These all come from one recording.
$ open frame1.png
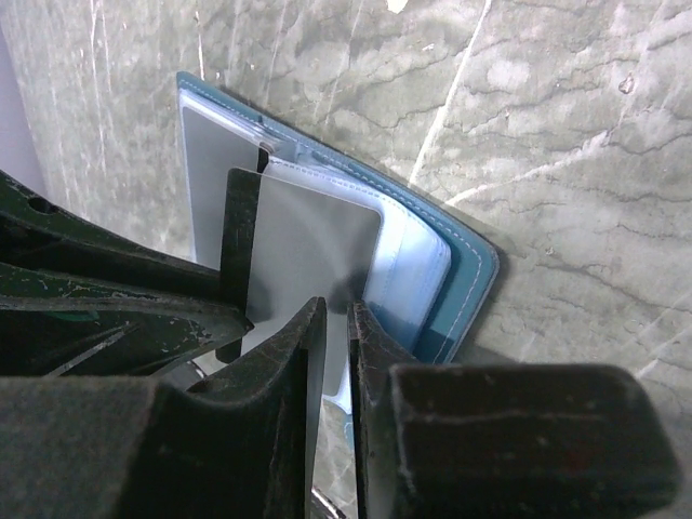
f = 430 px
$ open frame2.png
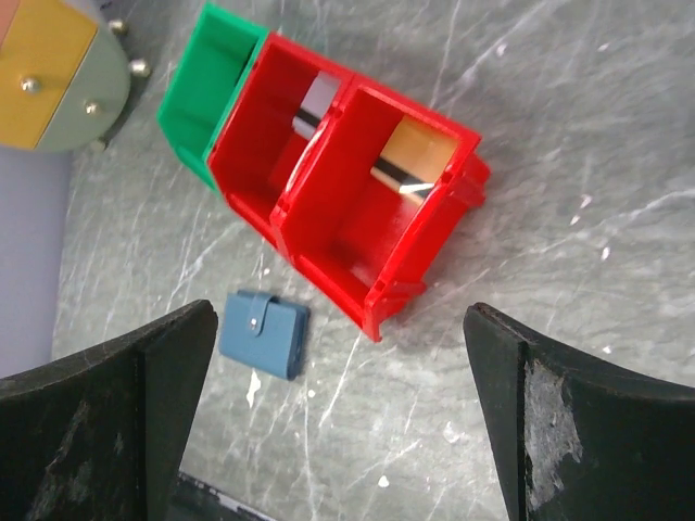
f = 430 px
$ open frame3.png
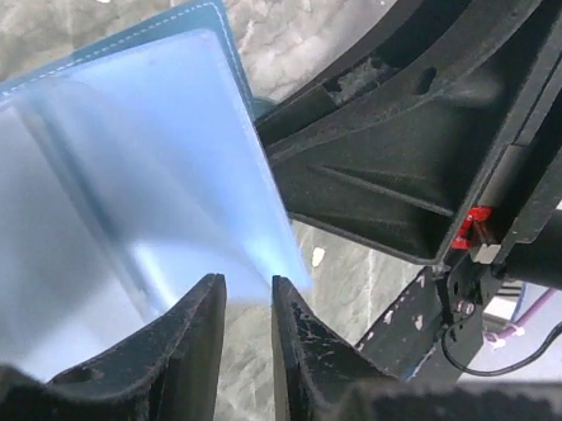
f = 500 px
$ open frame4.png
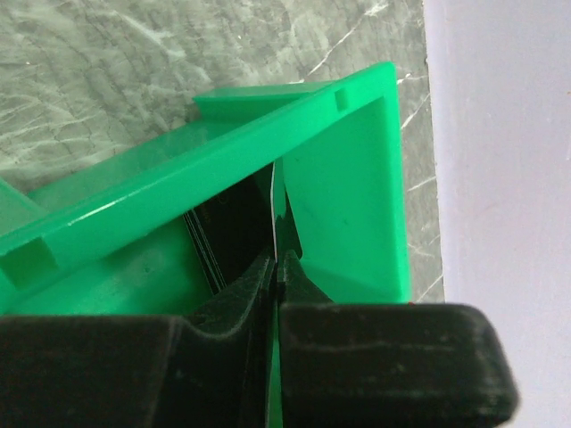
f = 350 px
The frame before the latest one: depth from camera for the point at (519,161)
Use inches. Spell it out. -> six inches
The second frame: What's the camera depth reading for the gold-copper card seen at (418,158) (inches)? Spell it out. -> fifteen inches
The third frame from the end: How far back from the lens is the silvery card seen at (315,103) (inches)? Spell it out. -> eighteen inches
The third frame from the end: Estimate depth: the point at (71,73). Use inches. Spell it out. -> twenty-three inches
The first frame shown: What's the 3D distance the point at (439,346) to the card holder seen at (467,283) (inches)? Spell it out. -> one inch
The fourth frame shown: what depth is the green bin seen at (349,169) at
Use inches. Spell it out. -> six inches
